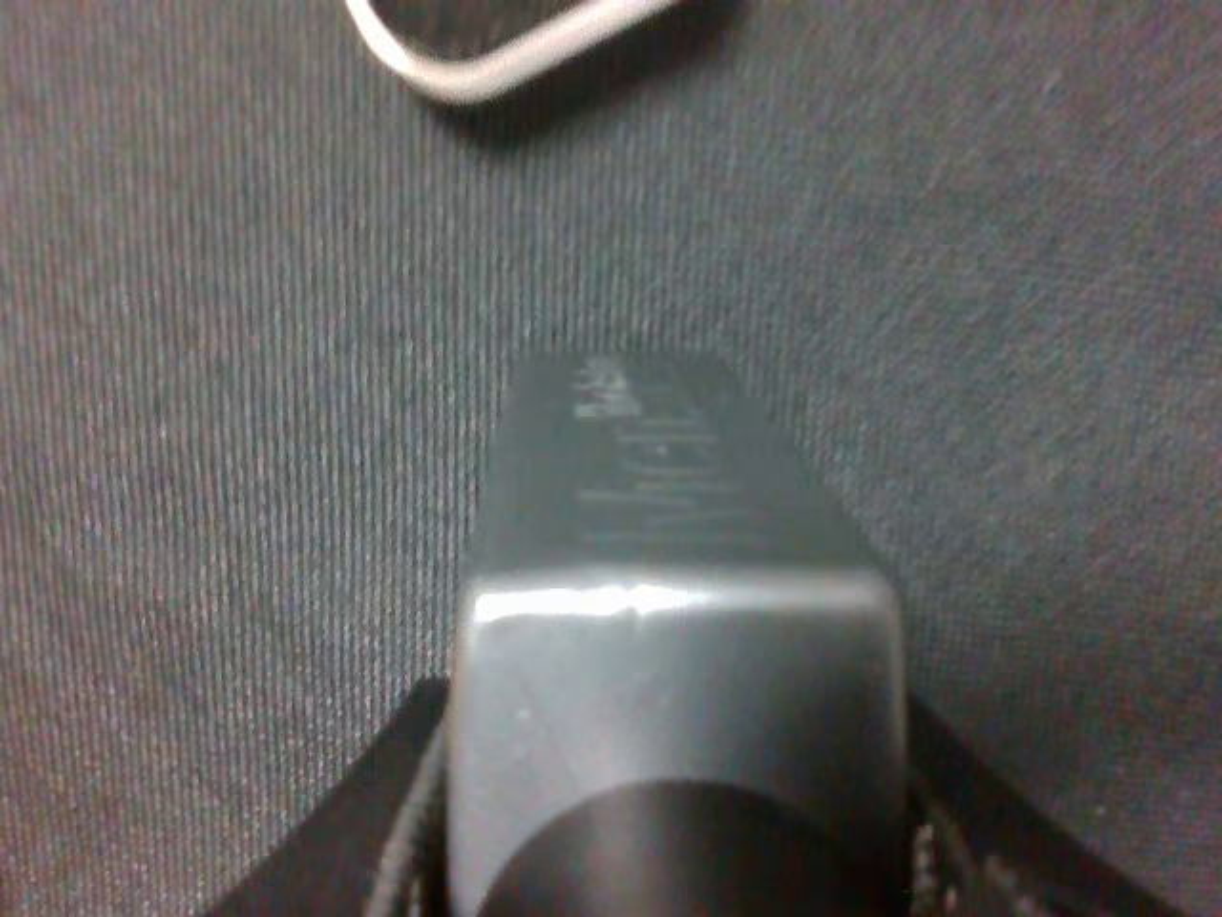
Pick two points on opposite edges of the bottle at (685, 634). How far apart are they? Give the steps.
True span ≈ 3.6 cm
Edges: (457, 634), (902, 634)
Apparent span = 902 - 457 = 445 px
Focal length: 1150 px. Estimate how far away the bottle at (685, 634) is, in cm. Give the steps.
Distance = focal length × true span / apparent span = 1150 × 3.6 / 445 = 9.3 cm
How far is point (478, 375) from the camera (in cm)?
20.4
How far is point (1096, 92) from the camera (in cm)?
19.1
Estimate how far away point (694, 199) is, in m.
0.20
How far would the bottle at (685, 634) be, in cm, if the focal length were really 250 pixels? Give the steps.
Distance = focal length × true span / apparent span = 250 × 3.6 / 445 = 2.0 cm
